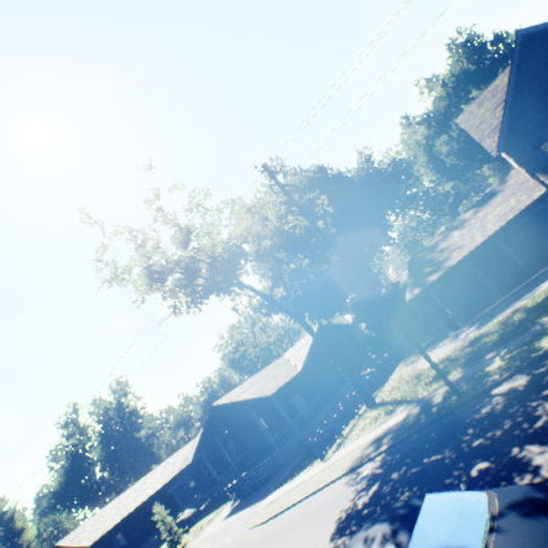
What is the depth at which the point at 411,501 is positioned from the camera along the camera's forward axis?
6.88 metres

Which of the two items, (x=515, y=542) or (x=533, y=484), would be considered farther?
(x=533, y=484)

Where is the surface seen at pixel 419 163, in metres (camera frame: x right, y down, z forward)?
(23.06, -17.45, 59.68)

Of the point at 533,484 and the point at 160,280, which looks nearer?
the point at 533,484

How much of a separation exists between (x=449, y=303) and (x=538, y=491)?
73.0ft

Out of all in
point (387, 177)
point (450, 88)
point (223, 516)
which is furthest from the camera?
point (450, 88)

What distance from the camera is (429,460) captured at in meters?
12.2

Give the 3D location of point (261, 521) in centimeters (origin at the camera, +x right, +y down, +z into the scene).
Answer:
(-51, 1189, 2060)

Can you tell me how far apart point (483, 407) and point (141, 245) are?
1997 centimetres

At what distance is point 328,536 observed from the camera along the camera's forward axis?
516 inches

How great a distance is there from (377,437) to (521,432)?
30.1 ft

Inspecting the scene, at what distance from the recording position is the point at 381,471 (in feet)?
47.3

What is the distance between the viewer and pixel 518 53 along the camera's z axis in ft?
70.0

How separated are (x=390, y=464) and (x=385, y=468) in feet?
0.74

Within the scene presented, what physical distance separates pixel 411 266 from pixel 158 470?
43.9 meters

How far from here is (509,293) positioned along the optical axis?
24.2 meters

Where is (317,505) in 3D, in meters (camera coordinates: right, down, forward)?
(1.79, 9.07, 16.64)

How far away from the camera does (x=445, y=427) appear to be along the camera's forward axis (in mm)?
13469

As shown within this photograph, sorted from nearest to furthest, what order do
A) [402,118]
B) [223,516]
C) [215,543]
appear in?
[215,543], [223,516], [402,118]

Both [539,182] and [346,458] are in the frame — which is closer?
[346,458]

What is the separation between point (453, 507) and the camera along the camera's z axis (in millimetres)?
6320

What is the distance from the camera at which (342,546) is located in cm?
1178

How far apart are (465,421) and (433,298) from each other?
607 inches
